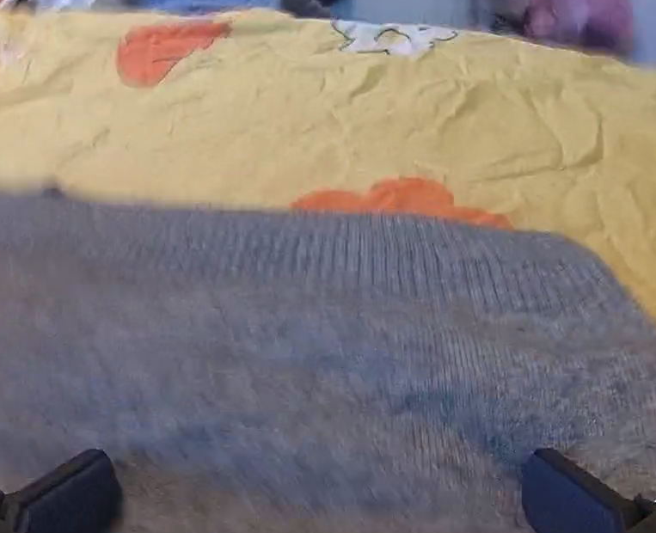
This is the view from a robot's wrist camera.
Query: From where this photo was taken, how far away is the spot at column 468, row 97?
Result: The distance between the lens and the spot at column 468, row 97 is 40.0 centimeters.
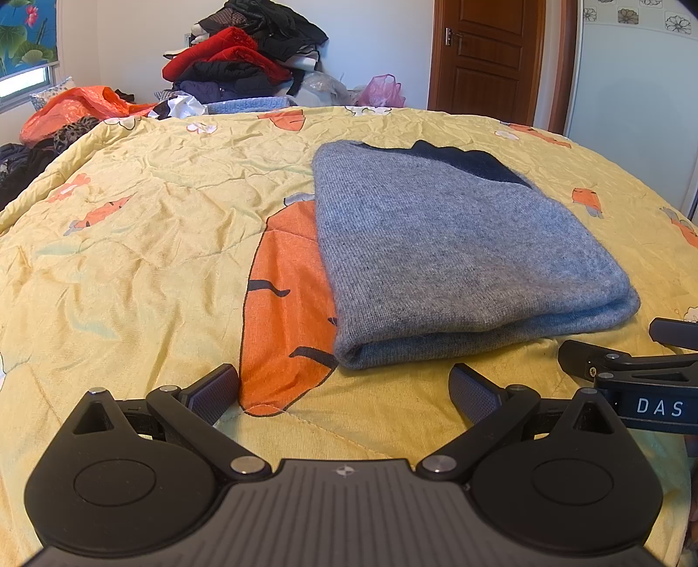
Query: From where this photo was taken, how far away is the spot at column 354, row 432?
Result: The distance between the lens and the spot at column 354, row 432 is 12.6 centimeters.
